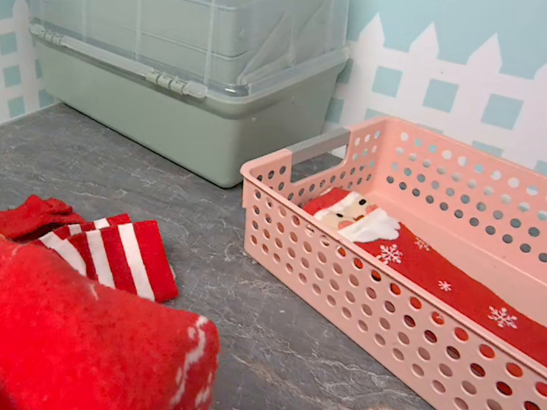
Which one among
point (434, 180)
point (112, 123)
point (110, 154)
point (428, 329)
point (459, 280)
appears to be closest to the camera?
point (428, 329)

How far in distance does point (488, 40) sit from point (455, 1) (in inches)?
1.99

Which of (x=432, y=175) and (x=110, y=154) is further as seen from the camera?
(x=110, y=154)

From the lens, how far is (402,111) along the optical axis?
2.222ft

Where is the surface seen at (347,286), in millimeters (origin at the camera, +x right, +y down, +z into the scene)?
(50, 58, 406)

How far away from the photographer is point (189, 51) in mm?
526

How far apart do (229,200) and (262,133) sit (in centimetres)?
7.9

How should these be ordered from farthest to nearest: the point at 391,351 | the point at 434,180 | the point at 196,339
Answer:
the point at 434,180, the point at 391,351, the point at 196,339

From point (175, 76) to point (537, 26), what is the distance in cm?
35.5

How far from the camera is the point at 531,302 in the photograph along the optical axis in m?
0.503

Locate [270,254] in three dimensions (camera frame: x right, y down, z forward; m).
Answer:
(-0.007, 0.041, 0.466)

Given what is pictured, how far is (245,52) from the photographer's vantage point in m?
0.508

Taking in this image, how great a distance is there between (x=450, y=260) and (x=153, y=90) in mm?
348

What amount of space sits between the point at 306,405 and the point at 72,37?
1.740 ft

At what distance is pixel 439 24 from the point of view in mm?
622

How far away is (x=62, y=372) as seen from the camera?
0.065 m

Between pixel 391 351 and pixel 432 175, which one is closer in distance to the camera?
pixel 391 351

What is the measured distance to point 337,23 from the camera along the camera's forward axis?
61.4 centimetres

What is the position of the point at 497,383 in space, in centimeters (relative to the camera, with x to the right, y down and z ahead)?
(12.5, 9.9, 34.4)

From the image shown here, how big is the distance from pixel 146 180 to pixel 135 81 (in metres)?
0.115

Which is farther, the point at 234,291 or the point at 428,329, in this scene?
the point at 234,291

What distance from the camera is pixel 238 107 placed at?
517mm

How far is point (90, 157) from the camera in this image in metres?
0.612
